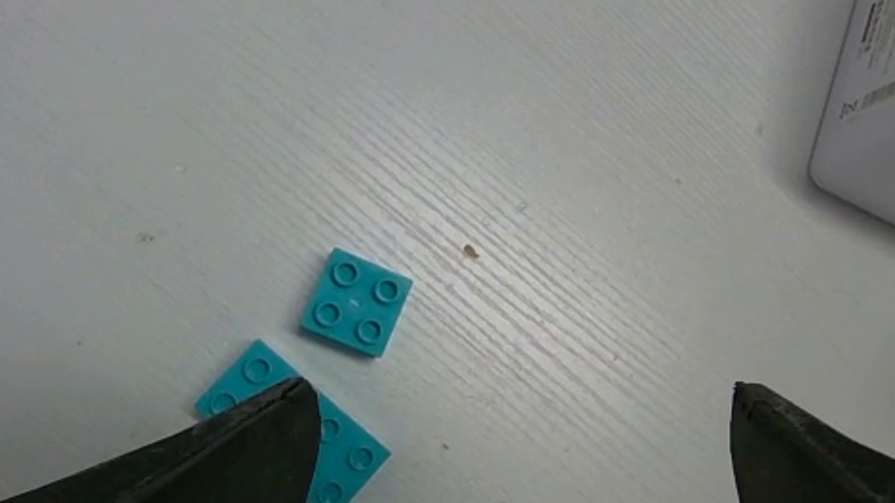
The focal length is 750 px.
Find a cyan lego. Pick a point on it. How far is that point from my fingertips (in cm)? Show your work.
Where the fingertips would meet: pixel (521, 398), depth ≈ 14.9 cm
Cyan lego: pixel (358, 298), depth ≈ 27.4 cm
Ahead = object depth - fingertip depth = 27.4 - 14.9 = 12.5 cm
Right of the fingertips ≈ -6.4 cm
Down from the fingertips ≈ -2.3 cm
Straight-line distance = √(ahead² + right² + down²) = √(12.5² + (-6.4)² + (-2.3)²) = 14.2 cm
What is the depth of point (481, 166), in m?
0.310
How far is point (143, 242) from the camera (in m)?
0.269
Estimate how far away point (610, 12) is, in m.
0.332
